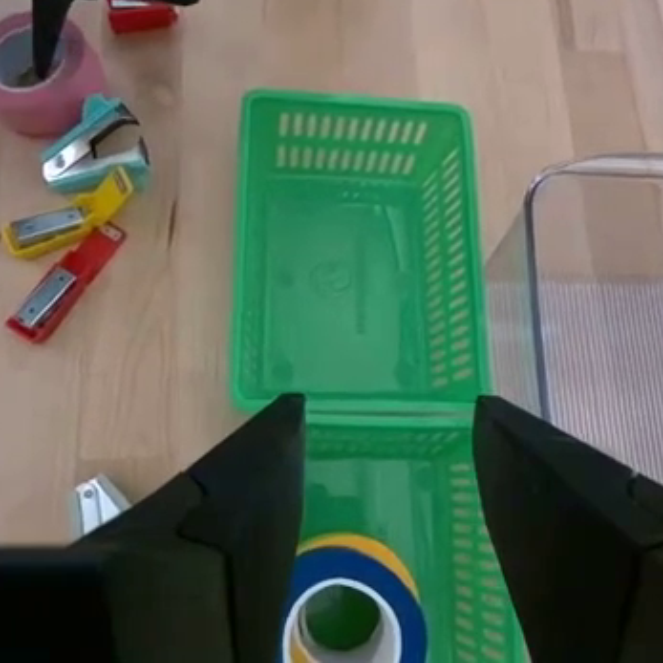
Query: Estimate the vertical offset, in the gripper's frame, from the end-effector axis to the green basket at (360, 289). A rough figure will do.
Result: Down 5 cm.
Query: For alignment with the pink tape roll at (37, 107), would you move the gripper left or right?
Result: Left.
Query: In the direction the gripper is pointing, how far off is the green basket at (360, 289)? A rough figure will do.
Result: 22 cm.
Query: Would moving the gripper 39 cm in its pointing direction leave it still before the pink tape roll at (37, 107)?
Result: Nope.
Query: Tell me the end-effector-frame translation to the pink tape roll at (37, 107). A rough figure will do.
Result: Left 16 cm / up 5 cm / forward 23 cm.
